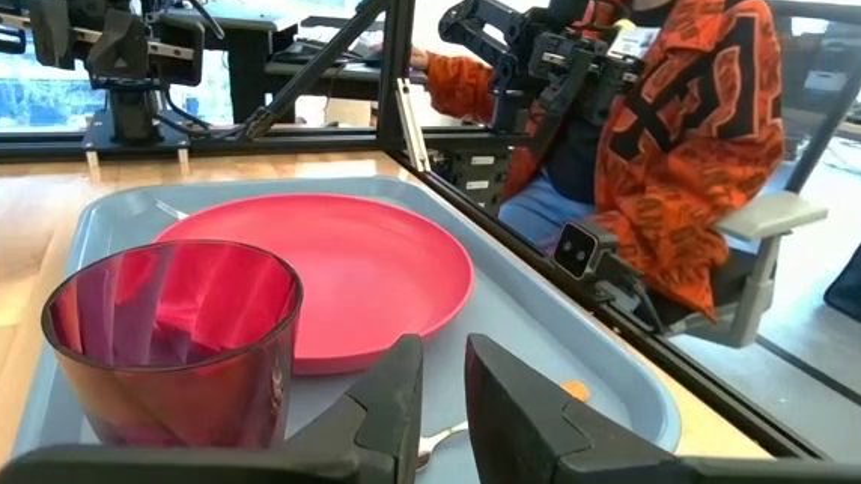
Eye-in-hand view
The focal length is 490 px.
EE-frame vertical error the spoon at 443,436:
5.8 inches down
remaining fingertip advance to the spoon at 443,436:
6.1 inches
the cup at 172,317 fingertip range:
7.1 inches
the spoon at 443,436 side-to-side offset relative to the gripper:
0.7 inches right
